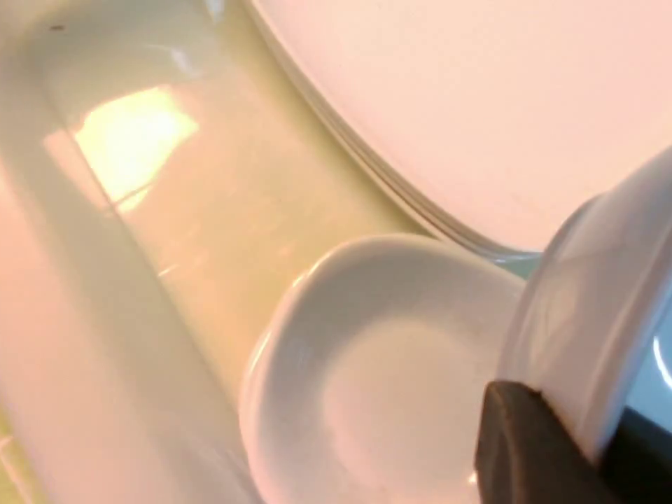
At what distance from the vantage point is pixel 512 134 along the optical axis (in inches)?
12.89

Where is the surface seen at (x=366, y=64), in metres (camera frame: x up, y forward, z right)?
(0.097, 0.330, 0.015)

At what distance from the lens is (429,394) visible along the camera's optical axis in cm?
27.5

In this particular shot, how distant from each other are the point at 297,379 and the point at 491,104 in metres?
0.174

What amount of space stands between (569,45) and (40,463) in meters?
0.316

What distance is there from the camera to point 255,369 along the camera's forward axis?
24.6 centimetres

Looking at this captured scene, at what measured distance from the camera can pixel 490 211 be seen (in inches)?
12.10

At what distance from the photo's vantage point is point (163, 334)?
0.968 ft

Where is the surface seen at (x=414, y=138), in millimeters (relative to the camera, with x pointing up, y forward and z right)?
(56, 320, 39)

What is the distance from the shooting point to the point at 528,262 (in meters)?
0.299

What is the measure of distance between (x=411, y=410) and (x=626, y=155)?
0.556ft

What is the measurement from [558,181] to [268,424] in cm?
18.7

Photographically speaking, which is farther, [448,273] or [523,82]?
[523,82]

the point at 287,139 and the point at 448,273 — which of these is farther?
the point at 287,139

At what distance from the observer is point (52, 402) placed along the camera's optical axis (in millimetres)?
166

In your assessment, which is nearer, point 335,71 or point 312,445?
point 312,445

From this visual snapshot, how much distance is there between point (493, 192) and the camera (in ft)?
1.032

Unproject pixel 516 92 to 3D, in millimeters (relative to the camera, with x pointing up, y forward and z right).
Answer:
(82, 335, 93)

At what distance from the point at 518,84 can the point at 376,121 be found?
0.262 feet

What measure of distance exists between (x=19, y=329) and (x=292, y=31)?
0.690 ft

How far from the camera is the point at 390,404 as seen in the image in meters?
0.272
